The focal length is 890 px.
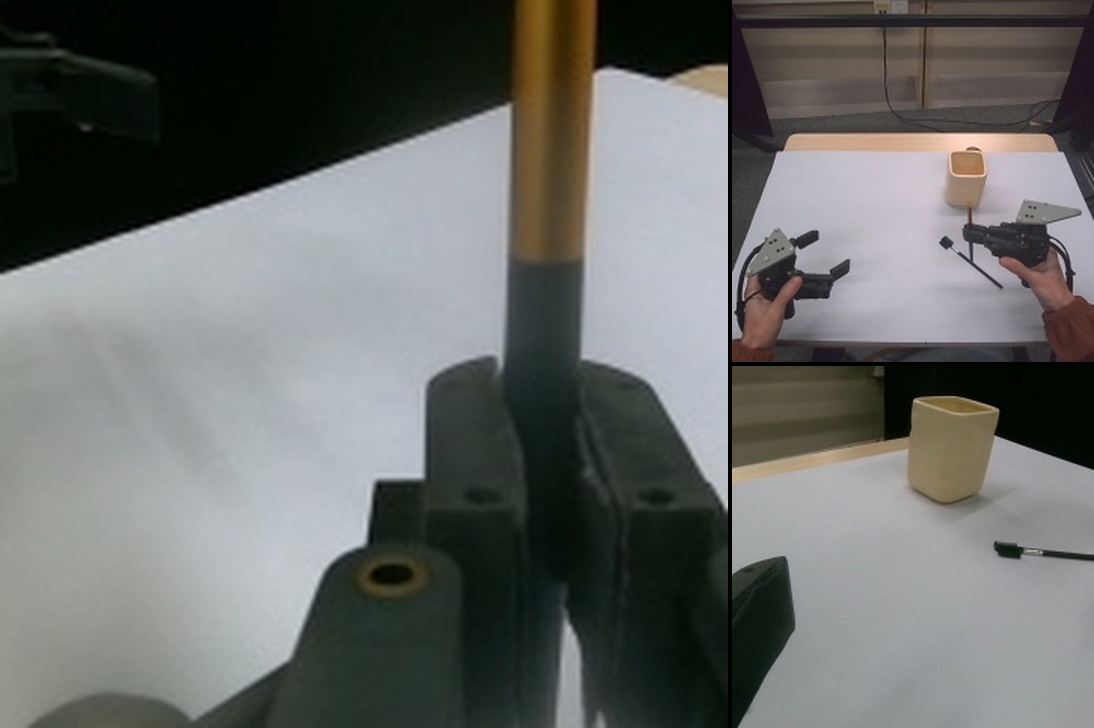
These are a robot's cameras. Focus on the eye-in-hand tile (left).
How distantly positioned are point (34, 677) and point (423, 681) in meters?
0.254

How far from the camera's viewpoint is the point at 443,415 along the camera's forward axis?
93 mm

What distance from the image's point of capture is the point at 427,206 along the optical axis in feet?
1.629

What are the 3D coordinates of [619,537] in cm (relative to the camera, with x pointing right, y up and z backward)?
(2.2, -1.5, -7.4)

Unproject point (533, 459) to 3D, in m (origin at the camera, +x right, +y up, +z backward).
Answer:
(0.018, -0.010, -0.091)

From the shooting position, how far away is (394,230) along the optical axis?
47.9cm

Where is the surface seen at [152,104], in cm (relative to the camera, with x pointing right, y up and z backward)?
(-7.6, 9.5, -33.7)

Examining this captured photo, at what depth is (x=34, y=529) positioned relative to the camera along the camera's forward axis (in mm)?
337

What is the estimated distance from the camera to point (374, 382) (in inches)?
14.51

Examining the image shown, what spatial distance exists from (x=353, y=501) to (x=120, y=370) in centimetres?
15.9

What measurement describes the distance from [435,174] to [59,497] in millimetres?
294

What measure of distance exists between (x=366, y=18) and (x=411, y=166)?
1.565 feet

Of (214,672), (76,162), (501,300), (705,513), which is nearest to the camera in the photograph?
(705,513)

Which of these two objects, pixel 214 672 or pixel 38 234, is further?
pixel 38 234

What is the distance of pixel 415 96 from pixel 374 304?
0.666 m

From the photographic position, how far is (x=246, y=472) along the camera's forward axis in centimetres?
33.8

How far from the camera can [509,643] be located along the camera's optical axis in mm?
78

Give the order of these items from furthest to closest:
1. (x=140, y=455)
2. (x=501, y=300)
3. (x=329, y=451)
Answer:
(x=501, y=300)
(x=140, y=455)
(x=329, y=451)

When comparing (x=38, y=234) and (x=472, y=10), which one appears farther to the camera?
(x=472, y=10)

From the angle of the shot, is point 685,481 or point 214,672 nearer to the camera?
point 685,481

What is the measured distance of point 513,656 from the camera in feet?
0.256

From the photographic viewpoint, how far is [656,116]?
54.1 cm

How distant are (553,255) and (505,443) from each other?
0.019m
